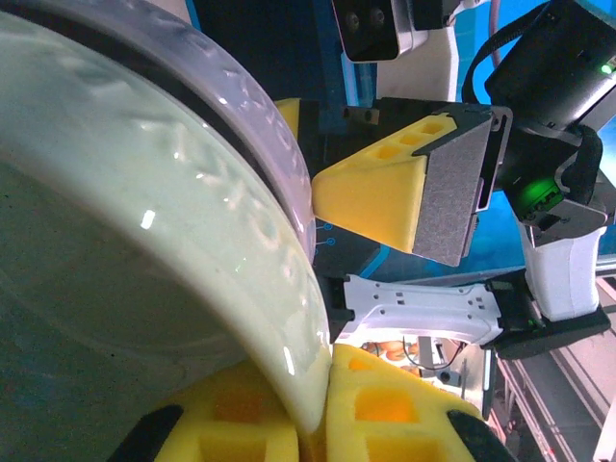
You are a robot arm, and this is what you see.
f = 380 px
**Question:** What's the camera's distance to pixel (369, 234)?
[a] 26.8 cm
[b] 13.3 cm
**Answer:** [b] 13.3 cm

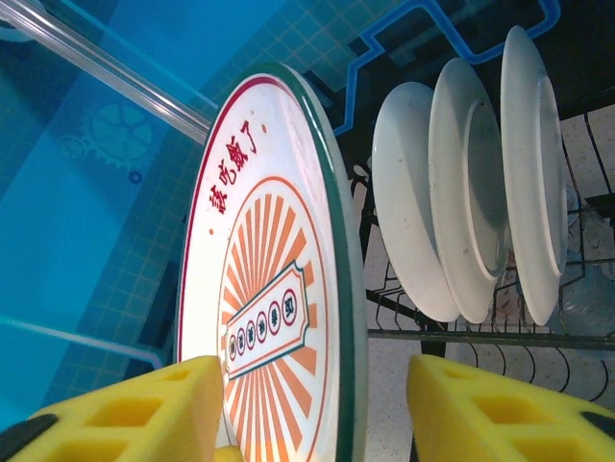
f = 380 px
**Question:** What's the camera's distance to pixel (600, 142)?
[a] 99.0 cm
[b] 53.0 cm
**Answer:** [b] 53.0 cm

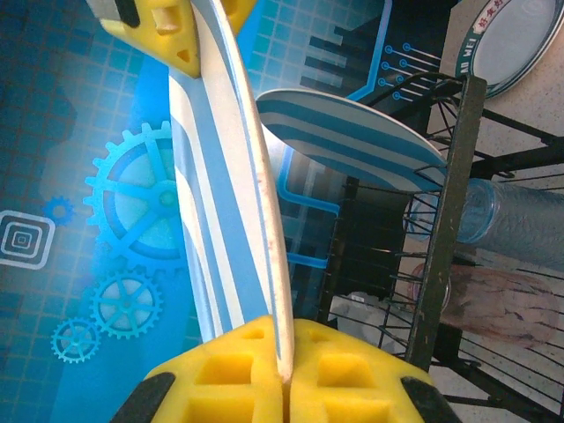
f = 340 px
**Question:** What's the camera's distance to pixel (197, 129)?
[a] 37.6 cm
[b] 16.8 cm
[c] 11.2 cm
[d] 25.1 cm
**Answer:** [b] 16.8 cm

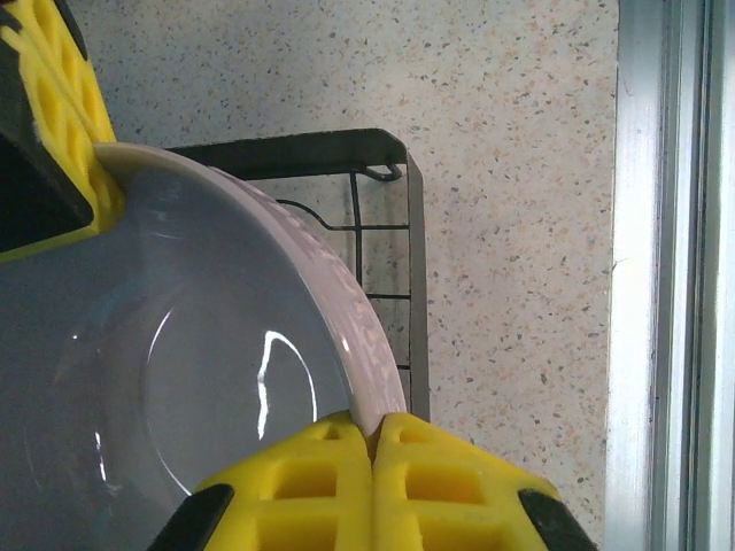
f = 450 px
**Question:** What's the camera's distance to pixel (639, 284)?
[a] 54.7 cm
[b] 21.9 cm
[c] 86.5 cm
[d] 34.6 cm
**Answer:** [b] 21.9 cm

